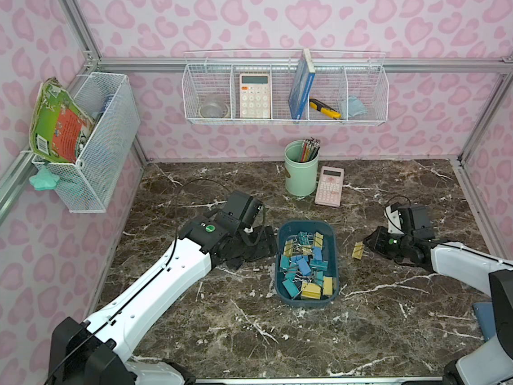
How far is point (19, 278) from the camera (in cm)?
71.7
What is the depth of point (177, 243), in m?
0.531
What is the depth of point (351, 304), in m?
0.892
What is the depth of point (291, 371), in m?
0.792
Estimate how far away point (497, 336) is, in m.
0.505
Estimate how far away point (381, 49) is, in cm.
96.8
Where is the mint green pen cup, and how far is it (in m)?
(302, 180), 1.110 m
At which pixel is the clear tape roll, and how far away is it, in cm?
(207, 110), 99.0 cm
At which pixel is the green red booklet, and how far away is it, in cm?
(58, 127), 74.5 cm
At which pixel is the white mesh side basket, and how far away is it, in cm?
(87, 184), 74.0 cm
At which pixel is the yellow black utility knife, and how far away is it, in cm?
(317, 104), 99.9 cm
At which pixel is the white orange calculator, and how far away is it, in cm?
(254, 88), 95.5 cm
